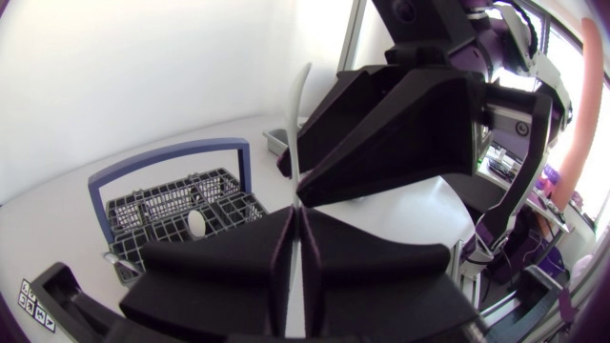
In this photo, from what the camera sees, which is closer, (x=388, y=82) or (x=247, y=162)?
(x=388, y=82)

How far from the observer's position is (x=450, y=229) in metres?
0.481

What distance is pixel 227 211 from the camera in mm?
281

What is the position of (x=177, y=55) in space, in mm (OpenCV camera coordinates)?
(-374, -316, 557)

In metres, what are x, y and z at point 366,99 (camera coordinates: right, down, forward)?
(0.044, -0.035, 0.128)

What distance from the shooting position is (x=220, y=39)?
2.131 ft

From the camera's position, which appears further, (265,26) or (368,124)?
(265,26)

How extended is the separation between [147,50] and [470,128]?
0.711 meters

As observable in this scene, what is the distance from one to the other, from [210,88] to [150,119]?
24.7cm

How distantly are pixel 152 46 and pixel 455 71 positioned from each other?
2.294ft

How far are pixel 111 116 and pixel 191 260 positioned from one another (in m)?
0.683

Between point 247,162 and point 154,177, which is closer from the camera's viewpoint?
point 247,162

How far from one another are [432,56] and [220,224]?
27.8cm

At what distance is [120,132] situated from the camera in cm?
50.3

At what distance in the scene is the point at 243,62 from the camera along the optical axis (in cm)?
77.6

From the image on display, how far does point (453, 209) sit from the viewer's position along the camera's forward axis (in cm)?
56.8

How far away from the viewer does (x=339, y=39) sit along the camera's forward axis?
3.944ft

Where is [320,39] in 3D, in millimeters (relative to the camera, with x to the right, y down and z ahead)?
(137, -643, 1072)

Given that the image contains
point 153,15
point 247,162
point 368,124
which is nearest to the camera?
point 368,124

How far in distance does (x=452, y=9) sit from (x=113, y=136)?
0.764m

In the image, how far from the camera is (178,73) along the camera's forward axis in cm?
59.2

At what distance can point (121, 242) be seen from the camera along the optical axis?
181 millimetres

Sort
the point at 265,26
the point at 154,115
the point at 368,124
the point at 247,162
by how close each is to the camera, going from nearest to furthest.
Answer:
1. the point at 368,124
2. the point at 247,162
3. the point at 154,115
4. the point at 265,26
